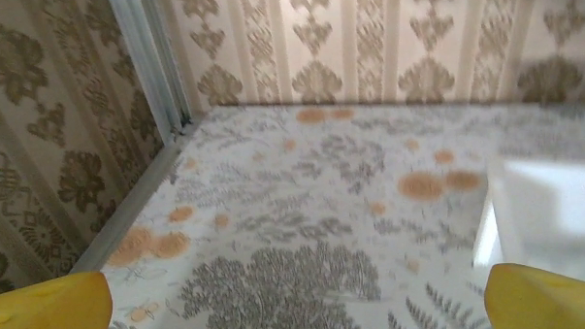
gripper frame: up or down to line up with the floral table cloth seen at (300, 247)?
Down.

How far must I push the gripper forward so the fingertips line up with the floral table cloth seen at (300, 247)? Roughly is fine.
0.18 m.

